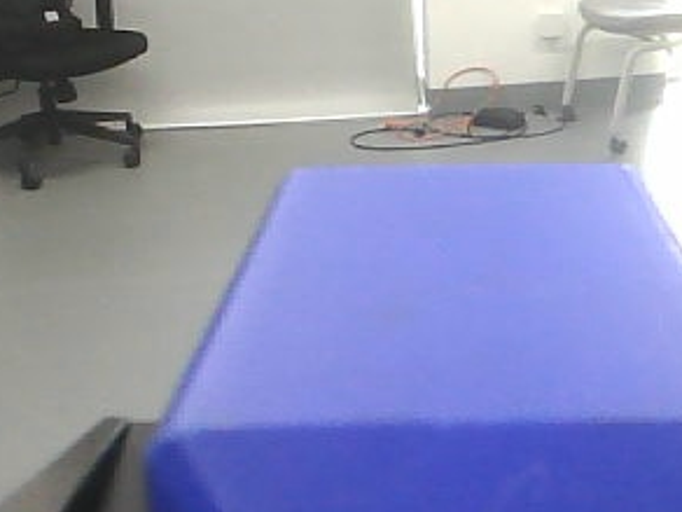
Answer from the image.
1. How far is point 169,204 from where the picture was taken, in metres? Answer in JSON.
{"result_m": 3.374}
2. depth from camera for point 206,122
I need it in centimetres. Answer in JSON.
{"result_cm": 406.0}
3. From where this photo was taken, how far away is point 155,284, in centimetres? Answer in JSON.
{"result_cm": 285.3}
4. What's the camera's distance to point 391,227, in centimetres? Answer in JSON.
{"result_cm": 10.5}
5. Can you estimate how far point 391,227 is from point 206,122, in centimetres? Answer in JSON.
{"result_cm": 400.9}
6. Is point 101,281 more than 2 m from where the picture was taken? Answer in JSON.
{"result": true}
